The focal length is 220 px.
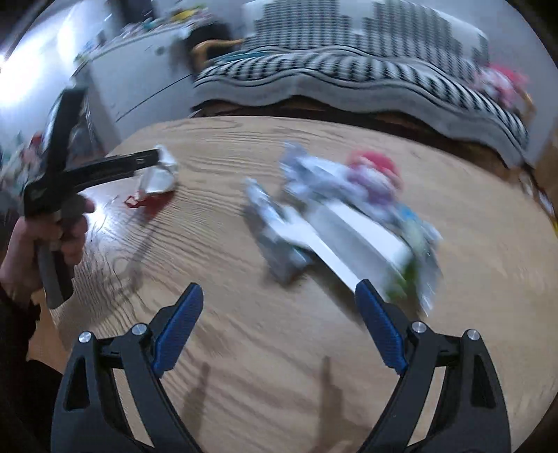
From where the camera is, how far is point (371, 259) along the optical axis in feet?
0.507

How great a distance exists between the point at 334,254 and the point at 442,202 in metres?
0.173

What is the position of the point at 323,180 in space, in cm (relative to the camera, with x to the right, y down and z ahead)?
(4.1, -4.5, 19.4)

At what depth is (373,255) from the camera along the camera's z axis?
0.154m

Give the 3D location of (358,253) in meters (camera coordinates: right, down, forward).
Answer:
(0.062, 0.019, 0.162)

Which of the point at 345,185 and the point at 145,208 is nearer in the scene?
the point at 345,185

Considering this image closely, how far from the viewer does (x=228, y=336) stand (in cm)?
15.7

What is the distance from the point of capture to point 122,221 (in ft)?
0.845

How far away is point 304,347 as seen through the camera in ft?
0.479

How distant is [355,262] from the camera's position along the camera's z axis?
163mm

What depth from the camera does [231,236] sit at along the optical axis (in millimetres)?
218

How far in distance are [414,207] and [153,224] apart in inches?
12.69

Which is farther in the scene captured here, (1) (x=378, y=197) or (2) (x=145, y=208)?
(2) (x=145, y=208)

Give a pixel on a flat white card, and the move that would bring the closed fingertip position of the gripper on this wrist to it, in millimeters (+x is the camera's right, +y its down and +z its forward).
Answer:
[345, 216], offset (54, -47, 44)

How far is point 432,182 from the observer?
23.5cm

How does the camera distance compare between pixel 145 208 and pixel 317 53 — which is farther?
pixel 317 53

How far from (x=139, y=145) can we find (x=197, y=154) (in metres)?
0.234

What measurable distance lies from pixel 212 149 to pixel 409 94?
2.358 feet
